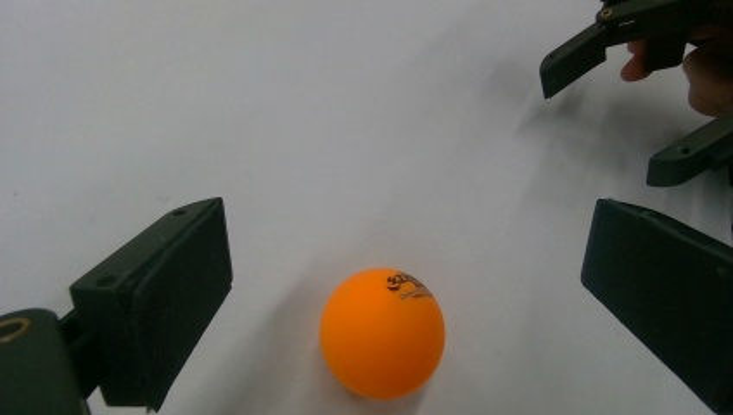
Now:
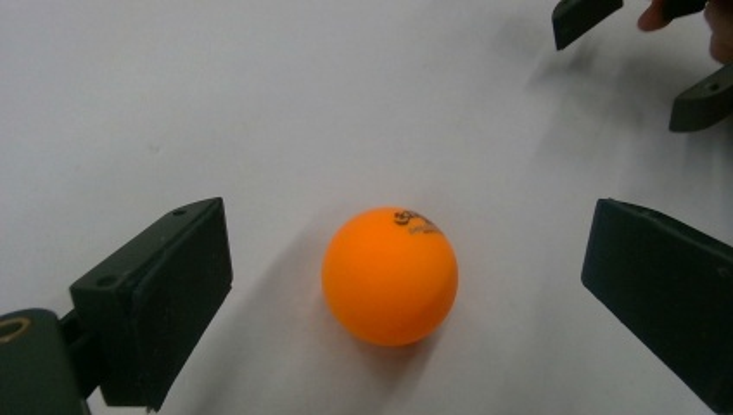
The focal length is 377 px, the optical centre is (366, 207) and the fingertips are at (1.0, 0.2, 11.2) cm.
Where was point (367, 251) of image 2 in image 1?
[361, 314]
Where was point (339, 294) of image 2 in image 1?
[335, 348]
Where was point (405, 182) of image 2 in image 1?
[399, 231]
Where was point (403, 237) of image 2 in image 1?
[395, 301]
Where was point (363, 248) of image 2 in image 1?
[358, 311]
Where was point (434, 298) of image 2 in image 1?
[423, 356]
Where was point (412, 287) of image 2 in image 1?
[402, 349]
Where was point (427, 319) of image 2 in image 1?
[416, 374]
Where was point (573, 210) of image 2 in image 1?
[557, 256]
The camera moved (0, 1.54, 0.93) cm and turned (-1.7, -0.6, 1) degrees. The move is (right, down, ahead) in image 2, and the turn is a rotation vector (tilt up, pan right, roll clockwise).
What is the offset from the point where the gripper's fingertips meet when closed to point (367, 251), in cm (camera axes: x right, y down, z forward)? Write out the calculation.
Match in image 1: (361, 314)
Lens distortion: small
Corrected for the turn = (361, 314) rotated by (1.7, 0.6, -1) degrees = (367, 302)
Disparity in y = 302 − 251 = 51 px
Pixels from centre = 302 − 207 = 95 px
Depth = (focal length × move down − pixels from centre × move ahead) / disparity = (377 × 1.54 − 95 × 0.93) / 51 = (580.58 − 88.35) / 51 = 492.23 / 51 = 9.7 cm
Right of the camera = (x − centre x) × depth / focal length = (367 − 366) × 9.7 / 377 = 0.0 cm
Down from the camera = (y − centre y) × depth / focal length = (251 − 207) × 9.7 / 377 = 1.1 cm
Offset = (right, down, depth) − fingertips = (0.0, 1.1, 9.7) − (1.0, 0.2, 11.2) = (-1.0, 0.9, -1.5) cm
Between the fingers? yes
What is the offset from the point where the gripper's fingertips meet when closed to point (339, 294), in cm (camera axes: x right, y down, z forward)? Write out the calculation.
Match in image 1: (335, 348)
Lens distortion: small
Corrected for the turn = (335, 348) rotated by (1.7, 0.6, -1) degrees = (342, 336)
Disparity in y = 336 − 294 = 42 px
Pixels from centre = 336 − 207 = 129 px
Depth = (focal length × move down − pixels from centre × move ahead) / disparity = (377 × 1.54 − 129 × 0.93) / 42 = (580.58 − 119.97) / 42 = 460.61 / 42 = 11.0 cm
Right of the camera = (x − centre x) × depth / focal length = (339 − 366) × 11.0 / 377 = -0.8 cm
Down from the camera = (y − centre y) × depth / focal length = (294 − 207) × 11.0 / 377 = 2.5 cm
Offset = (right, down, depth) − fingertips = (-0.8, 2.5, 11.0) − (1.0, 0.2, 11.2) = (-1.8, 2.3, -0.2) cm
Between the fingers? no
